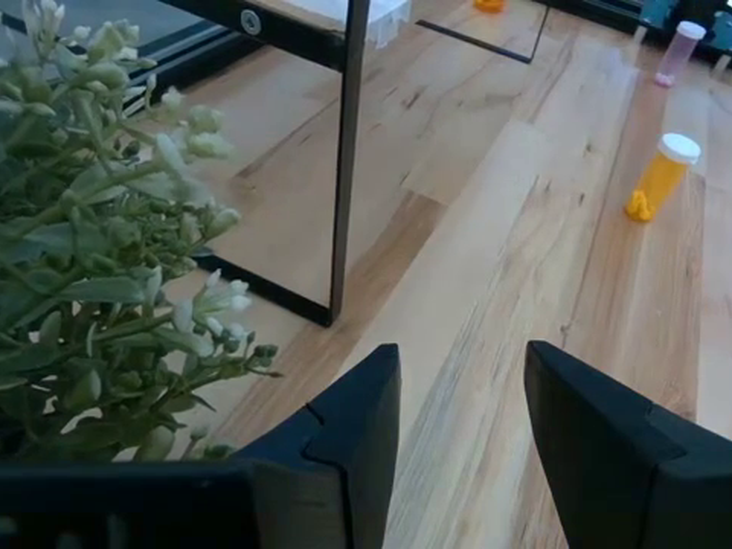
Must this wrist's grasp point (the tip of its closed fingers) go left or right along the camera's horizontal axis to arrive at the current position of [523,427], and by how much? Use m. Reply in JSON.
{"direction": "right", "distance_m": 0.055}

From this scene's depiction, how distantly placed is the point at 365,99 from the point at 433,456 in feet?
1.001

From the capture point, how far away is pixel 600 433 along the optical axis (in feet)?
0.222

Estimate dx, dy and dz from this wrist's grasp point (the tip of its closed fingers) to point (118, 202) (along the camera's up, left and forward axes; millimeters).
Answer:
(35, 73, 2)

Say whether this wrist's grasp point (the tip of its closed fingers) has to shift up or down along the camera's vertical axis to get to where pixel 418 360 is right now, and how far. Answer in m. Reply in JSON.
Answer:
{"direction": "down", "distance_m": 0.024}

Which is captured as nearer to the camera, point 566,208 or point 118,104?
point 118,104

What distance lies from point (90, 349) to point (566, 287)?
0.861 ft

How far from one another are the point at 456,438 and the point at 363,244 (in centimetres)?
13.0

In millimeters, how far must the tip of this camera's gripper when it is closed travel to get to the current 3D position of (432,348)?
151

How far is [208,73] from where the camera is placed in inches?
16.32

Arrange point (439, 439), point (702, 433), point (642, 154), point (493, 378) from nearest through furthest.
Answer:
point (702, 433)
point (439, 439)
point (493, 378)
point (642, 154)

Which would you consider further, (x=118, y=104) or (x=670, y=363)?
(x=670, y=363)

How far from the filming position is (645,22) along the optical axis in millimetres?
602

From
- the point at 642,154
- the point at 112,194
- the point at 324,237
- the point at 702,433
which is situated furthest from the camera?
the point at 642,154

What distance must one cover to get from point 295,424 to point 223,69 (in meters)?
0.418

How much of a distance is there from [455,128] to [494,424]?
261 mm

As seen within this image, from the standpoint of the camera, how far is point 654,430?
0.203 feet

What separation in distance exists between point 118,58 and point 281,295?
16.8cm

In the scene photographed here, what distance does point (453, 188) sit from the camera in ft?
1.151

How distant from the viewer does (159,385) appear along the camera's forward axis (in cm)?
11.7

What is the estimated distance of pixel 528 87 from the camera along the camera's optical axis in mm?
473

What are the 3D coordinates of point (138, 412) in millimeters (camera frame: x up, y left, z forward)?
(-32, 52, 118)

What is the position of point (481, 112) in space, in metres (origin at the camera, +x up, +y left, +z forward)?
(0.143, -0.102, 0.429)

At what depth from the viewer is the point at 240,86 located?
0.409m

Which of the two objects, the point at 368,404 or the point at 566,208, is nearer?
the point at 368,404

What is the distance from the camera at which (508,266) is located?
303 millimetres

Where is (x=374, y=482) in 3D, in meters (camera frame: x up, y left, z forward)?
(-0.033, -0.001, 0.077)
